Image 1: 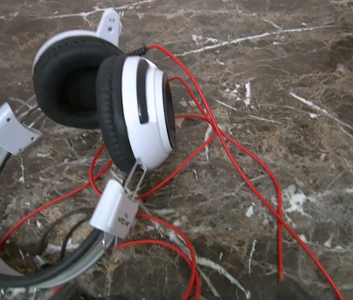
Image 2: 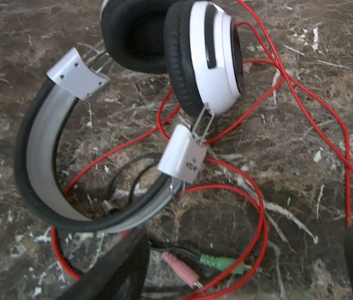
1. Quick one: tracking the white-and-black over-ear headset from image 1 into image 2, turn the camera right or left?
right
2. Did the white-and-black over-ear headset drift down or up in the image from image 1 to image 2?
up
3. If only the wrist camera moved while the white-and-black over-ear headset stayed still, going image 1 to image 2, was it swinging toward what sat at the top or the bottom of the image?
the bottom
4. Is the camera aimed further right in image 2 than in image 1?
no
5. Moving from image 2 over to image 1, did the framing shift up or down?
up
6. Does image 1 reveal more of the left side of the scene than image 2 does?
no
